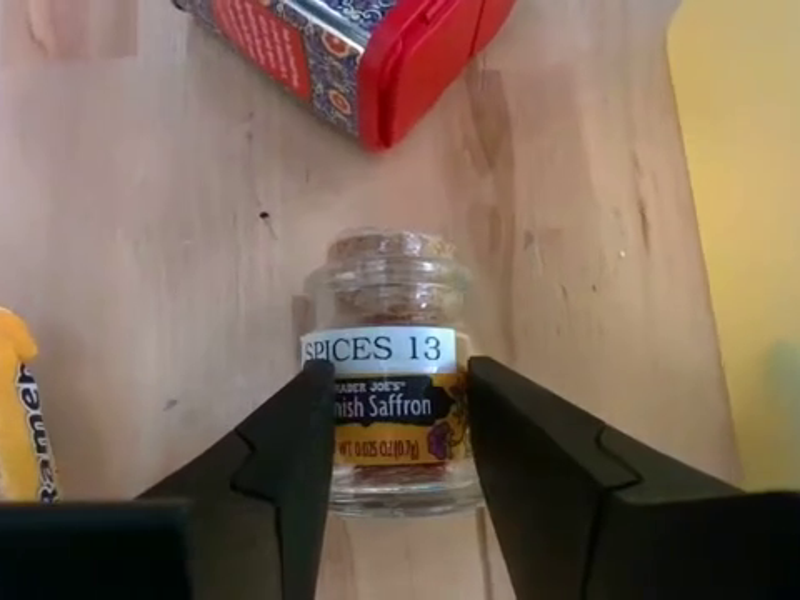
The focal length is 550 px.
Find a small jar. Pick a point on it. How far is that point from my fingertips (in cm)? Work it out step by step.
Where the fingertips would meet: at (411, 388), depth ≈ 10.9 cm
Small jar: at (387, 289), depth ≈ 10.5 cm
Forward = object depth - fingertip depth = 10.5 - 10.9 = -0.4 cm
Right of the fingertips ≈ -0.5 cm
Down from the fingertips ≈ -2.0 cm
Total distance = sqrt(forward^2 + right^2 + down^2) = sqrt((-0.4)^2 + (-0.5)^2 + (-2.0)^2) = 2.1 cm
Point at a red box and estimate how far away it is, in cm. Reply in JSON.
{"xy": [369, 57], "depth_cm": 10.9}
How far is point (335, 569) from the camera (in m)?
0.127
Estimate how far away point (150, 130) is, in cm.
14.6
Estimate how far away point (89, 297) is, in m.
0.139
